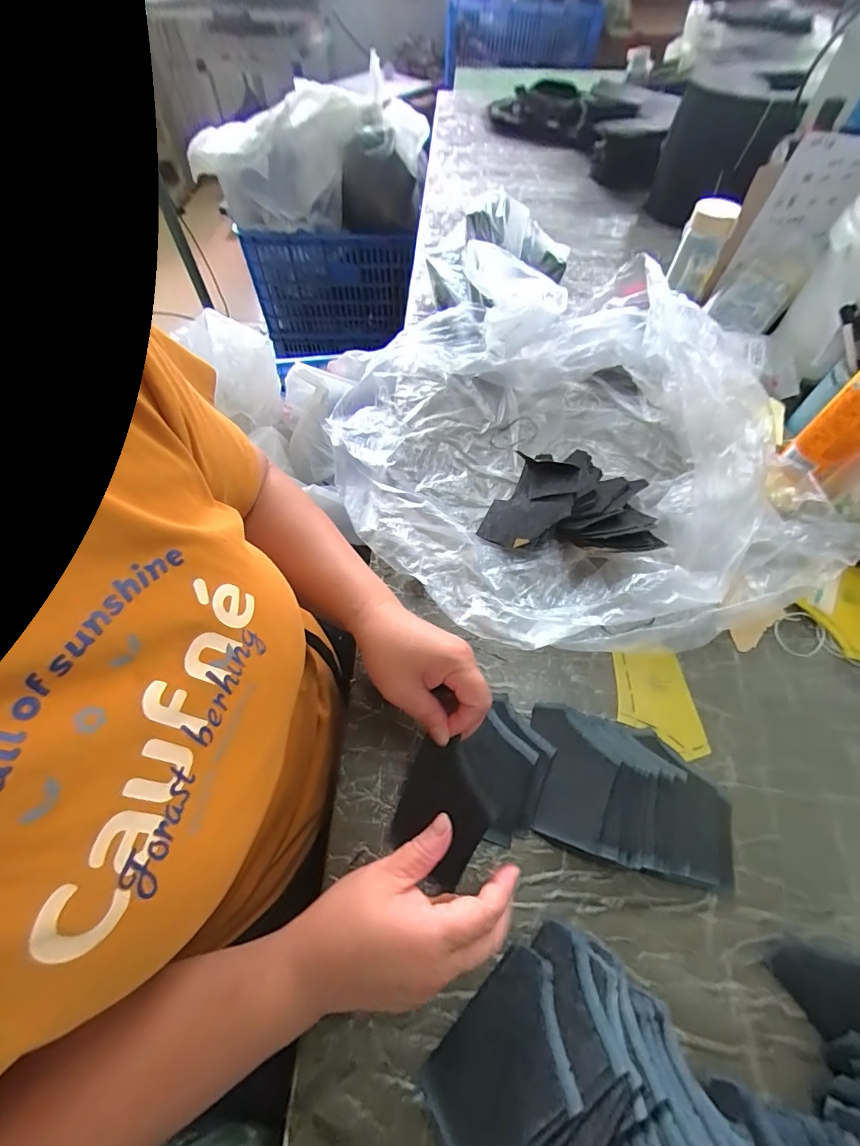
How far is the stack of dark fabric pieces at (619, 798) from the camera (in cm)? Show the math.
Edge pixels: (535, 705), (731, 889)
Physical size ≈ 22.4 cm
Size in pixels = √((731 − 535)² + (889 − 705)²) = 269 px
Focal length ≈ 440 px
Depth = focal length × physical size / size in pixels = 440 × 22.4 / 269 = 36.6 cm
